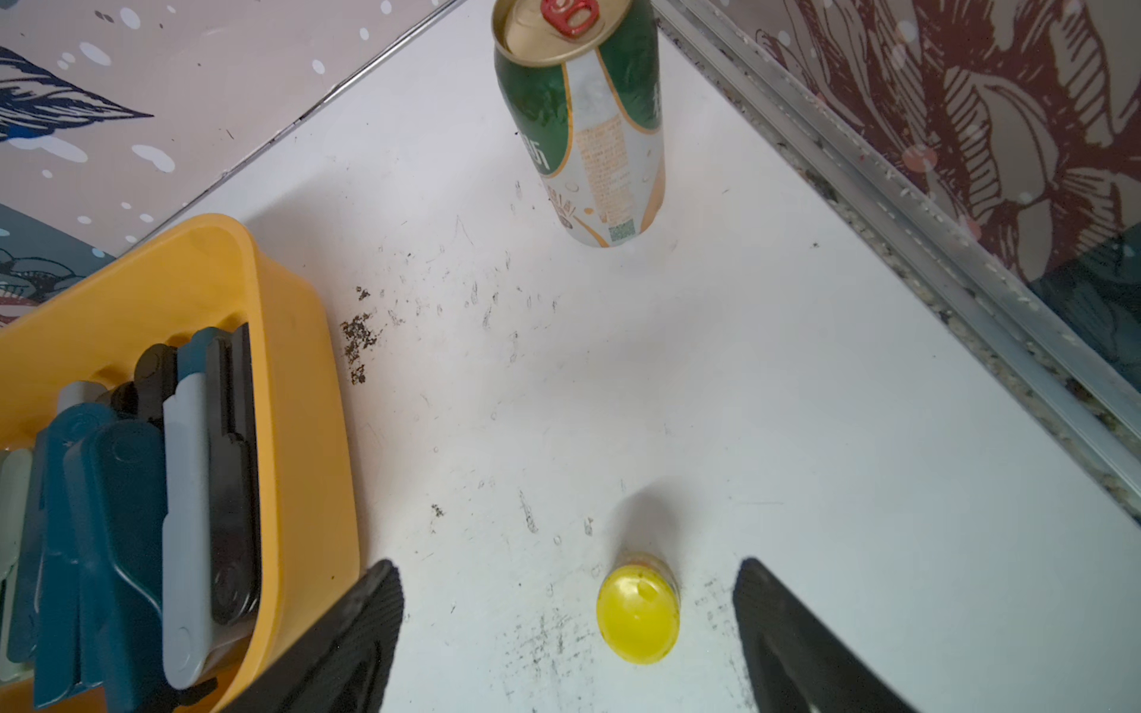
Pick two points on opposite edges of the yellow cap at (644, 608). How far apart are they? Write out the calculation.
Physical size ≈ 3.3 cm
Edges: (596, 608), (680, 608)
Size in pixels = 680 - 596 = 84 px
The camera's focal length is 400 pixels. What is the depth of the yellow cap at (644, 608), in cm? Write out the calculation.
Depth = focal length × physical size / size in pixels = 400 × 3.3 / 84 = 15.7 cm
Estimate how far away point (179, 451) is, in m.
0.217
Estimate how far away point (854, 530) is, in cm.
17.7
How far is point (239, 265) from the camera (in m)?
0.258
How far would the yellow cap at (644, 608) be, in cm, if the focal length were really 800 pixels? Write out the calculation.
Depth = focal length × physical size / size in pixels = 800 × 3.3 / 84 = 31.4 cm
